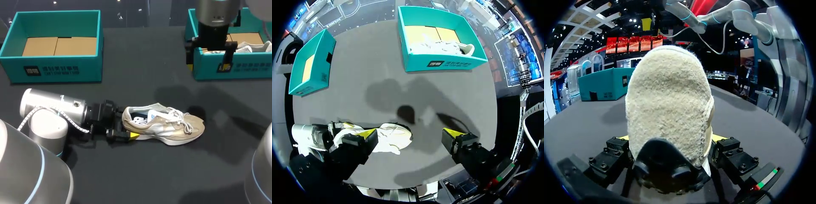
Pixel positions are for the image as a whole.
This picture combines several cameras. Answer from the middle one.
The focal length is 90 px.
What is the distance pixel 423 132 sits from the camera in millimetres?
351

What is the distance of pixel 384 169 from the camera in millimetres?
315

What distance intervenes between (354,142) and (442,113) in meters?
0.361

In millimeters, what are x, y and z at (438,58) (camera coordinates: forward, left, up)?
(259, -92, 128)

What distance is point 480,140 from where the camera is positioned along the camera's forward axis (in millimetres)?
383

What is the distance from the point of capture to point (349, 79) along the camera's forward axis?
1.092 ft

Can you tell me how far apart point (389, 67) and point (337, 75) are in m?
0.270

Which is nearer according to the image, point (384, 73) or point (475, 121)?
point (384, 73)

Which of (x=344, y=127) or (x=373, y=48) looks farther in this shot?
(x=373, y=48)

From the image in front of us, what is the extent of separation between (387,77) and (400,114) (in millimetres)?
157

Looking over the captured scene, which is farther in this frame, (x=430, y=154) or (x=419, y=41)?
(x=419, y=41)

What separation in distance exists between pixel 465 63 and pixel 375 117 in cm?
43.3

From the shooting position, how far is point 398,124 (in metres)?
0.344

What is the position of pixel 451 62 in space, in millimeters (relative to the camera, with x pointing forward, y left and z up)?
(297, -159, 135)

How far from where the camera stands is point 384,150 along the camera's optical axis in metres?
0.259

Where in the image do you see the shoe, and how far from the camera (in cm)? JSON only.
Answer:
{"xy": [391, 137], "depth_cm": 27.0}

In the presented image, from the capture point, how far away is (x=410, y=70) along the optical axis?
0.351 meters

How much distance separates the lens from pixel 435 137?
35.5 centimetres
